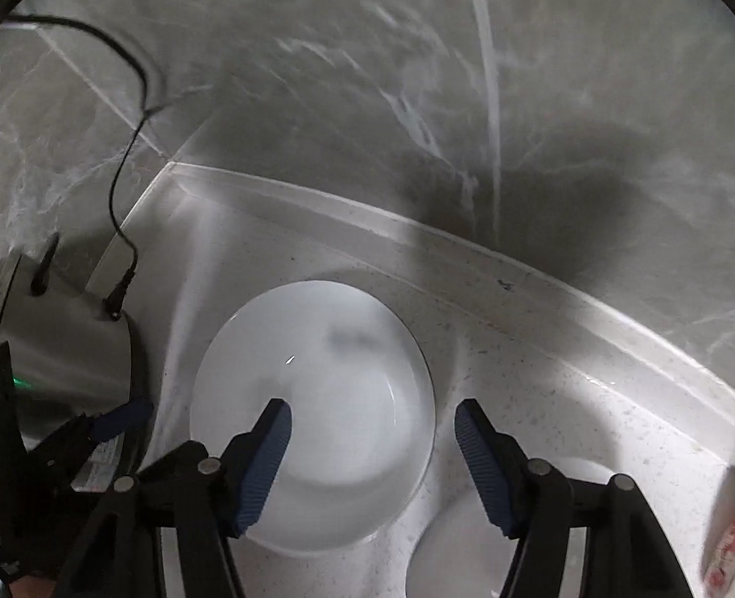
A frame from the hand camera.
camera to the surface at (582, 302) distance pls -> 12.8 cm
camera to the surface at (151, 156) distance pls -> 35.4 cm
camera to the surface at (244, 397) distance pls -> 20.0 cm
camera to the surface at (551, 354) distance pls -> 17.3 cm
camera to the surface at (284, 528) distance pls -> 13.7 cm
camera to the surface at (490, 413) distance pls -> 17.3 cm
